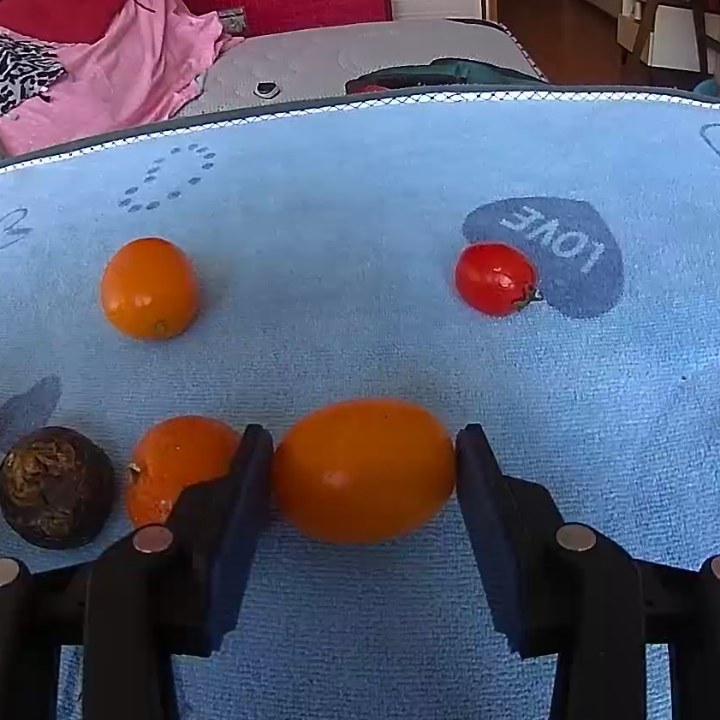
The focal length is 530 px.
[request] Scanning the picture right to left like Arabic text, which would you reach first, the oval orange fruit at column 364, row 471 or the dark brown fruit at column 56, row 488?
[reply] the oval orange fruit
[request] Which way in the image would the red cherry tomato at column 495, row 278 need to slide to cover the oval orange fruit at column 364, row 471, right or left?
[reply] left
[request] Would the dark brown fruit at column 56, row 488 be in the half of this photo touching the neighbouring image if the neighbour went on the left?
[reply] yes
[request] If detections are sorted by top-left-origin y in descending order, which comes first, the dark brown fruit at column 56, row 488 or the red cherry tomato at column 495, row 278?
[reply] the dark brown fruit
